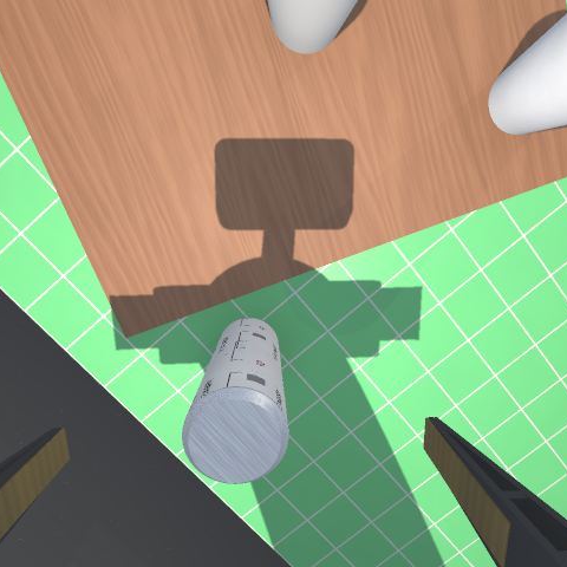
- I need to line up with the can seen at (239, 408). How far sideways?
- 9 millimeters left
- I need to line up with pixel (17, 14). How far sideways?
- 184 millimeters left
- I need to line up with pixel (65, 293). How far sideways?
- 172 millimeters left
